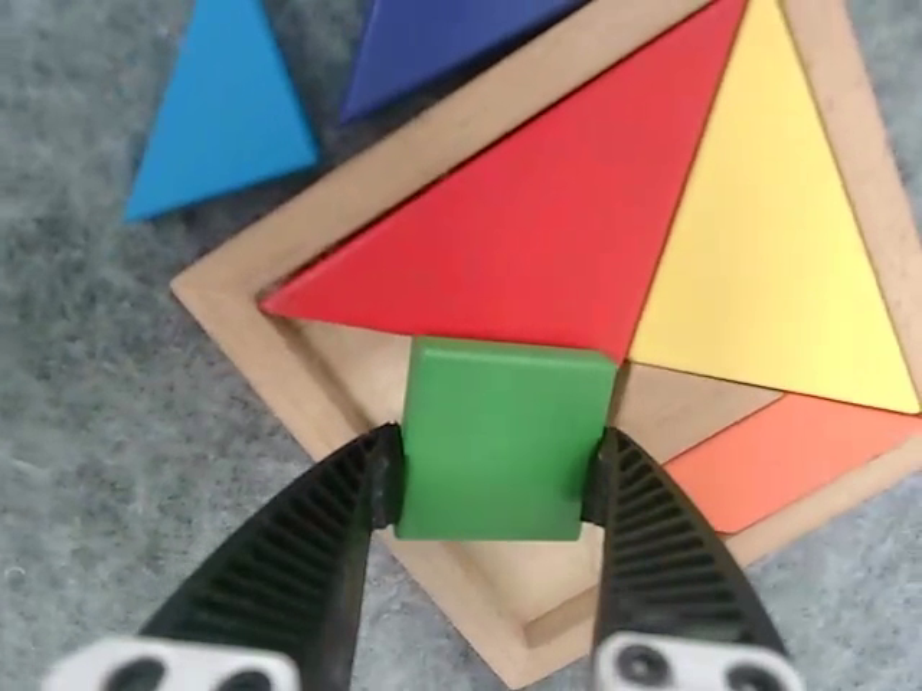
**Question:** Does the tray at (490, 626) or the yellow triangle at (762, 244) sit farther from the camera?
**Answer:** The tray.

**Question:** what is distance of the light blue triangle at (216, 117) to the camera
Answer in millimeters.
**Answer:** 108 millimeters.

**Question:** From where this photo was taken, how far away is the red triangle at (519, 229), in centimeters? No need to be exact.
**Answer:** 12 centimeters.

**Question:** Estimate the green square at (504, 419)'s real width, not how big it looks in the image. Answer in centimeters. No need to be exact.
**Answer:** 4 centimeters.

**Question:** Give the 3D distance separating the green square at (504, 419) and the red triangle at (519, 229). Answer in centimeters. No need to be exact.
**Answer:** 4 centimeters.

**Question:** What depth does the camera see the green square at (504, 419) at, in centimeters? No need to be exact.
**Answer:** 12 centimeters.

